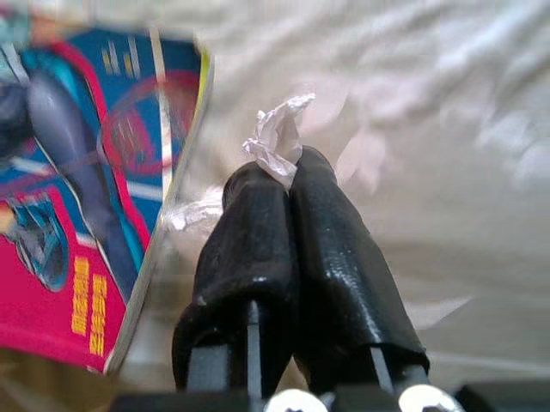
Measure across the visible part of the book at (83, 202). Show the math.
Actual size ≈ 15.1 cm
Opposite edges: (61, 360), (108, 29)
Size in the image = sqrt((108 - 61)^2 + (360 - 29)^2) = 334 px
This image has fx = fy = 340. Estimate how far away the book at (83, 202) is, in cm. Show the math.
Depth = focal length * actual size / size in the image = 340 * 15.1 / 334 = 15.4 cm
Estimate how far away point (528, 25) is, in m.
0.194
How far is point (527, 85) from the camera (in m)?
0.182
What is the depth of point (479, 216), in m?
0.158
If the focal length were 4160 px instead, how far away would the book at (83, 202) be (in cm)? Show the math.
Depth = focal length * actual size / size in the image = 4160 * 15.1 / 334 = 188.1 cm
